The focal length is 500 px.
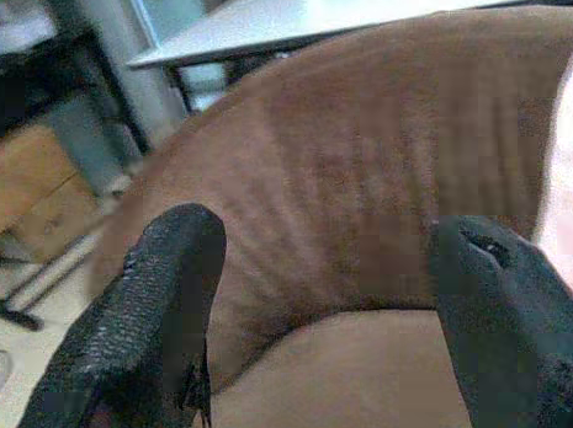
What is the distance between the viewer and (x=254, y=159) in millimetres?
699

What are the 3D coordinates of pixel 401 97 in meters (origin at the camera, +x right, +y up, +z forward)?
(0.149, 0.151, 0.649)

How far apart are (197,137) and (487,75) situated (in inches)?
15.29

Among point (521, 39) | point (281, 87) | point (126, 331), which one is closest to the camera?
point (126, 331)

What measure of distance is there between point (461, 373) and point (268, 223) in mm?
622

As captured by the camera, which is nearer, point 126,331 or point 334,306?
point 126,331

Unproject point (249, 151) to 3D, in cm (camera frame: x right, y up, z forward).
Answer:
(-5.1, 8.6, 70.0)

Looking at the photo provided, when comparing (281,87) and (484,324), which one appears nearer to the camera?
(484,324)

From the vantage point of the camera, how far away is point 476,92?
0.610 meters

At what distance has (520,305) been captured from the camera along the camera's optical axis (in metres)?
0.069

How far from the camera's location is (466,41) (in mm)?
626

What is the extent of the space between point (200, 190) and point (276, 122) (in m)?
0.142

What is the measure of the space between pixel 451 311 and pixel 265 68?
0.717 m

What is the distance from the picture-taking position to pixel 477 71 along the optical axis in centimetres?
61.1

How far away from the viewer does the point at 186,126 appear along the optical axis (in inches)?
28.99

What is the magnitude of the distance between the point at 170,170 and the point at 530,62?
1.549ft

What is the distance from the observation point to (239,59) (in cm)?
92.3

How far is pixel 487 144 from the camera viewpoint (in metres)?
0.608

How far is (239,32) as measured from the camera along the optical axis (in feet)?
3.240

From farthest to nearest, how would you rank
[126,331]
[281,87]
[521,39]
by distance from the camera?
[281,87] > [521,39] > [126,331]

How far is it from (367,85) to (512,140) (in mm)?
195

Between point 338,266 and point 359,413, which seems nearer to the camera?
point 359,413

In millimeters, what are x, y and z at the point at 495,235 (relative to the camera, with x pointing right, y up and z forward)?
(35, -4, 83)
